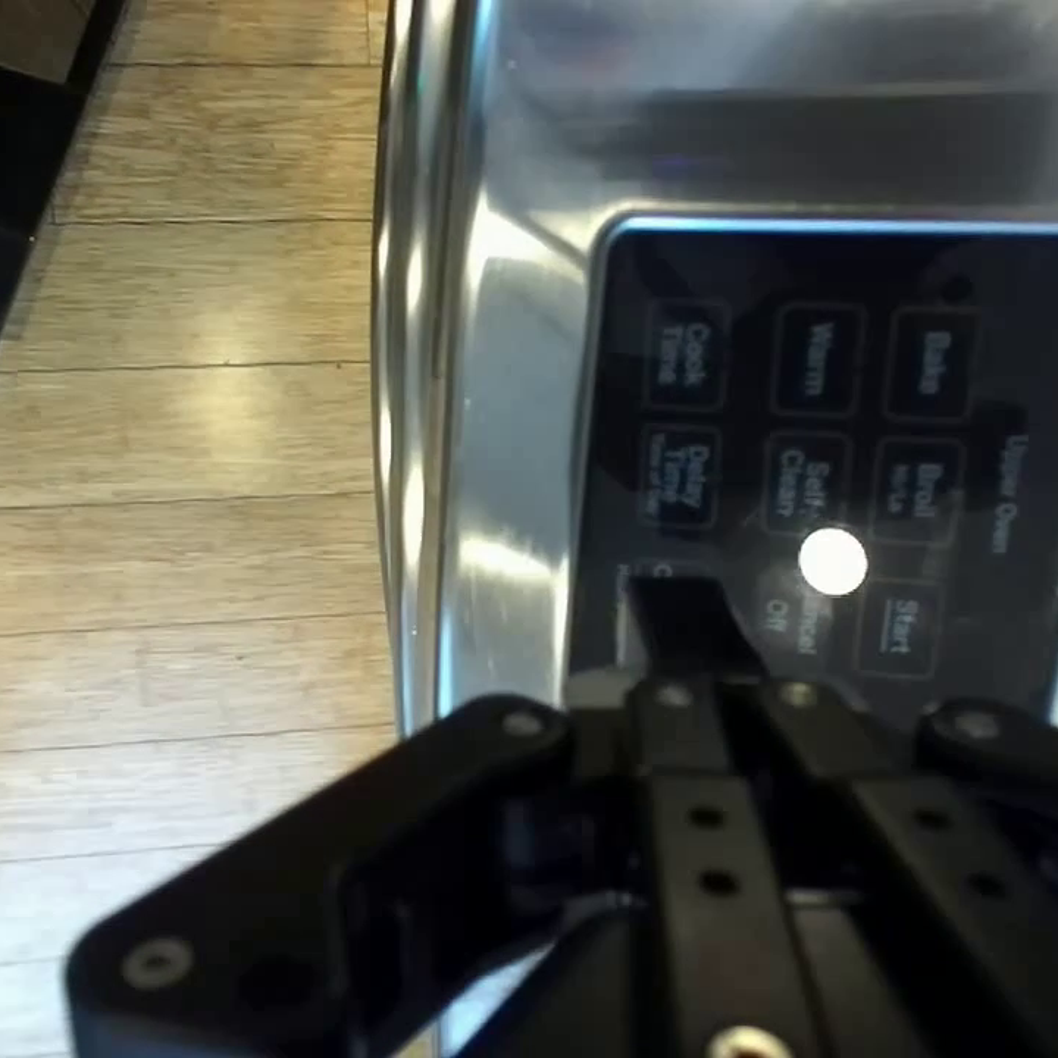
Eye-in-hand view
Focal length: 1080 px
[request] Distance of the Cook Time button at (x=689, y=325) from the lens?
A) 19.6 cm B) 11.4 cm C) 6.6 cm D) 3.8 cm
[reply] A
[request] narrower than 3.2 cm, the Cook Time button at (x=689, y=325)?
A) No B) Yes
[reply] B
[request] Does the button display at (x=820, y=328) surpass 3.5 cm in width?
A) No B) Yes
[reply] A
